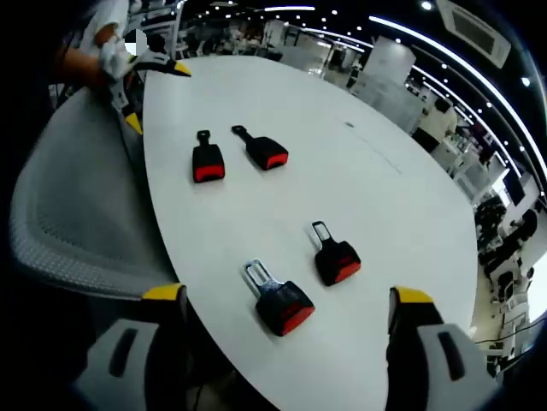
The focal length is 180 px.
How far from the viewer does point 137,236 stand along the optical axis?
177mm

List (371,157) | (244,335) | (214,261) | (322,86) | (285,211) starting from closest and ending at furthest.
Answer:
(244,335) < (214,261) < (285,211) < (371,157) < (322,86)

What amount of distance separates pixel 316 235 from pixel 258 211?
8.9 cm

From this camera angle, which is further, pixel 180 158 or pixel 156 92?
pixel 156 92

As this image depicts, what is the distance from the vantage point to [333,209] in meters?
0.291

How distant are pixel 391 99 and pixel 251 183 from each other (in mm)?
1306

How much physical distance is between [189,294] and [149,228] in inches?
4.42

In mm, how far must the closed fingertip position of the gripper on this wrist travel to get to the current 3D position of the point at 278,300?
48

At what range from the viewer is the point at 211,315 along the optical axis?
0.161m

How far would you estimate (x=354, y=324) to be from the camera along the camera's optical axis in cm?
18.5

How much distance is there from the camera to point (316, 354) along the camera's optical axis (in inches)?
6.15

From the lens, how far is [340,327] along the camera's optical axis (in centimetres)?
18.1

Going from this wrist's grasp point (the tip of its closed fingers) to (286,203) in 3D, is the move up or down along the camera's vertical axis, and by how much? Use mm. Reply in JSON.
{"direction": "up", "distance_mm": 71}

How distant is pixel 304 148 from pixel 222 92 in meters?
0.397

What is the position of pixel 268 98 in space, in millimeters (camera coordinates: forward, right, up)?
(536, -36, 378)

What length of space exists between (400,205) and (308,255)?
28.1cm

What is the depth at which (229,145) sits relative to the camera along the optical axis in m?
0.328

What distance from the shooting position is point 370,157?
0.447m

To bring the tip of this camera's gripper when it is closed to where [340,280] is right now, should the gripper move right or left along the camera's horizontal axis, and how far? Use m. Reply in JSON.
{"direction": "right", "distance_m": 0.072}

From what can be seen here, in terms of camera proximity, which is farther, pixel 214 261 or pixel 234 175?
pixel 234 175

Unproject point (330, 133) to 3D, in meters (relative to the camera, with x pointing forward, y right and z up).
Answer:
(0.470, 0.145, 0.218)

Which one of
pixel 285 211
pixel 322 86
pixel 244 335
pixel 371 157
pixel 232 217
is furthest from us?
pixel 322 86

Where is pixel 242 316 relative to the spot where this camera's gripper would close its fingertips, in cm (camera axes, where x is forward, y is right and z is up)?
(4.3, -4.4, -5.4)

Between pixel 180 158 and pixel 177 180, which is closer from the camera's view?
pixel 177 180

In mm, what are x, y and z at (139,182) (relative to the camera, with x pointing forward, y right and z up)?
(244, -243, 47)

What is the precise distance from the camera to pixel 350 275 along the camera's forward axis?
21.2 cm

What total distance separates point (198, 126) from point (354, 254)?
399 millimetres
